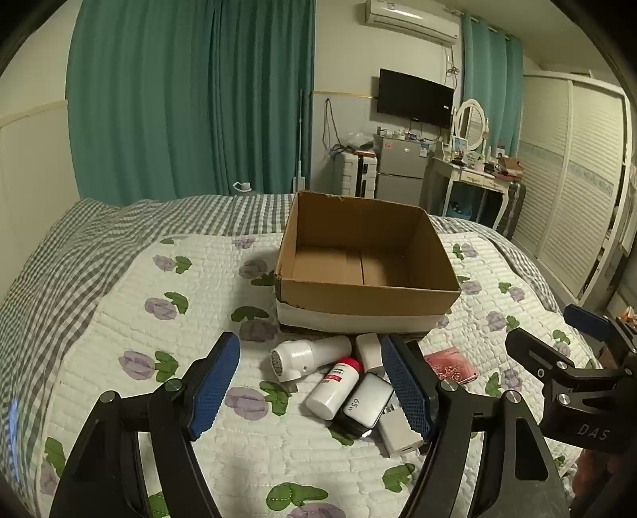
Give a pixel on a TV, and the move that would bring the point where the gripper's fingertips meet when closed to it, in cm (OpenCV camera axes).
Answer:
(416, 98), offset (94.4, -156.7, 146.5)

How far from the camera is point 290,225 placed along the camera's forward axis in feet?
1.041

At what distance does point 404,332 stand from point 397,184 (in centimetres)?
178.6

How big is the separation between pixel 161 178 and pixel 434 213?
227.5 cm

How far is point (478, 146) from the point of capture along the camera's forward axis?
1.723 meters

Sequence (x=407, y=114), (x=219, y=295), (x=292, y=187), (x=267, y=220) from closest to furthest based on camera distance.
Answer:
(x=219, y=295), (x=267, y=220), (x=407, y=114), (x=292, y=187)

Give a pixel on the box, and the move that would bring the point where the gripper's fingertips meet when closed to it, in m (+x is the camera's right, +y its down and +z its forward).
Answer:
(368,293), offset (0.062, -0.013, 0.118)

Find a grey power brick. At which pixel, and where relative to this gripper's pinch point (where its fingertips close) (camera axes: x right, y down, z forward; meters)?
(364, 405), offset (0.060, 0.106, 0.099)

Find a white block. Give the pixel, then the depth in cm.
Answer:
[368, 351], 27.9 cm

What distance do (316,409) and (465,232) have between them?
52.1 centimetres

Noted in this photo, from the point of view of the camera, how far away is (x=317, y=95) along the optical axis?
1.723m

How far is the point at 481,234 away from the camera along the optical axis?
54.2cm

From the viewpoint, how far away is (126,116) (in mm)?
784

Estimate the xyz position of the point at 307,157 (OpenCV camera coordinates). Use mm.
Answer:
(-11, -1047, 2059)

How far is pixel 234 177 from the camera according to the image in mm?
2173

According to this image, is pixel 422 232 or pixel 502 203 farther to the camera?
pixel 502 203

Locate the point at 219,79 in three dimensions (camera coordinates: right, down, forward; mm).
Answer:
(-805, -1738, 1580)

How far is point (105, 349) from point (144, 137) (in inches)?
52.07

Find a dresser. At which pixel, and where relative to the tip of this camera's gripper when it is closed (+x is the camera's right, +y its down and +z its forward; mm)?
(474, 175), offset (1383, -846, 1463)

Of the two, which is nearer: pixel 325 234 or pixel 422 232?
pixel 422 232

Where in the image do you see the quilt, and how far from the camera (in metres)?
(120, 319), 0.237 metres

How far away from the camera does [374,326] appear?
0.287m

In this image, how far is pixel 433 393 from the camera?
0.230 feet
